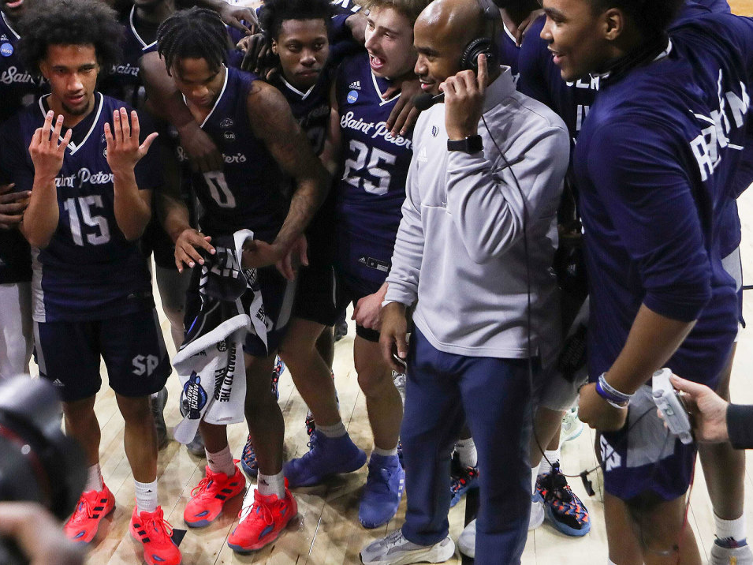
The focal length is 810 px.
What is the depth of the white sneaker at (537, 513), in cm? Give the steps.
Edges: (534, 496), (531, 530)
Real span across the line of sight: about 12.2 cm
Span in the image = sqrt((534 - 531)^2 + (530 - 496)^2) = 34 px
Distance from the camera = focal length * real span / span in the image = 810 * 12.2 / 34 = 290.6 cm
